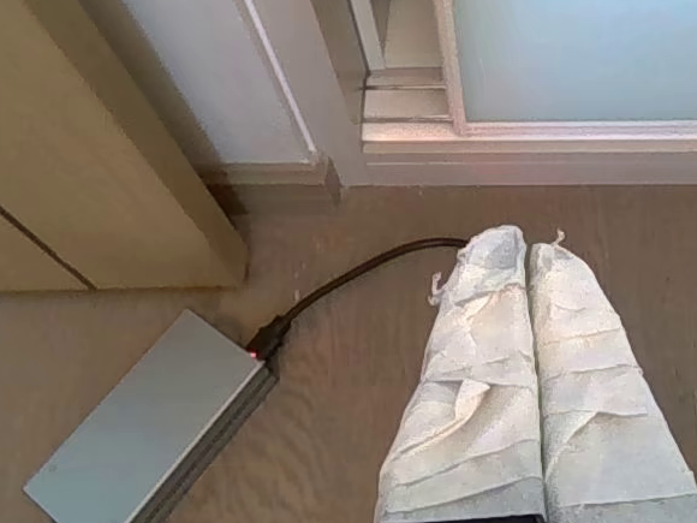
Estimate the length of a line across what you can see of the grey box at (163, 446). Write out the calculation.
Actual size ~ 10.9 cm
Endpoints: (106, 395), (196, 476)
Size in the image = sqrt((196 - 106)**2 + (476 - 395)**2) = 121 px
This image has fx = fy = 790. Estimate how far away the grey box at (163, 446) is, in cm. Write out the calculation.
Distance from the camera = focal length * actual size / size in the image = 790 * 10.9 / 121 = 71.2 cm
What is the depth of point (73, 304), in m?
0.808
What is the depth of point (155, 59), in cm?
63.2
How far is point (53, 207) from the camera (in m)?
0.627
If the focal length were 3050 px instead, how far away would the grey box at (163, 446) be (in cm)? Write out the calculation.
Distance from the camera = focal length * actual size / size in the image = 3050 * 10.9 / 121 = 274.8 cm
